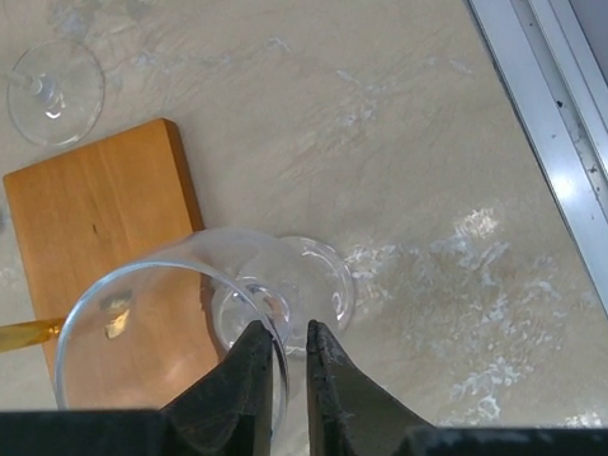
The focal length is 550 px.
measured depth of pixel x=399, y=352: 32 cm
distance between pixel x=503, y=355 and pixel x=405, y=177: 11 cm
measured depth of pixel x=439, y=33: 32 cm
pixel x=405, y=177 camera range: 32 cm
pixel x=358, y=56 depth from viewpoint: 33 cm
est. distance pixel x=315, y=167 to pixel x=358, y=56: 7 cm
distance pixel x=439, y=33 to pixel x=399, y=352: 18 cm
